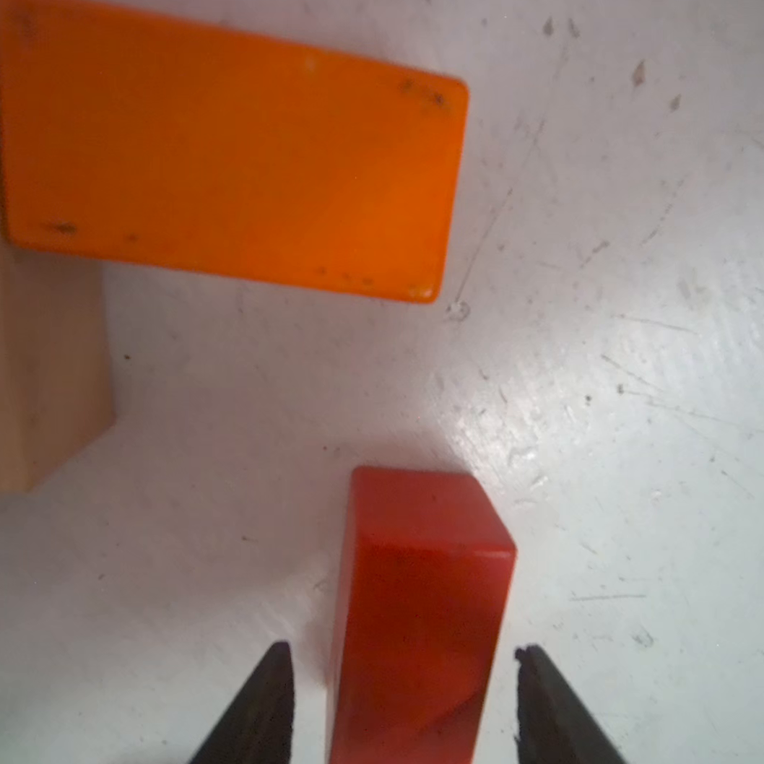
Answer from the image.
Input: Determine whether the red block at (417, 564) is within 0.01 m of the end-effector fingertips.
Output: Nope.
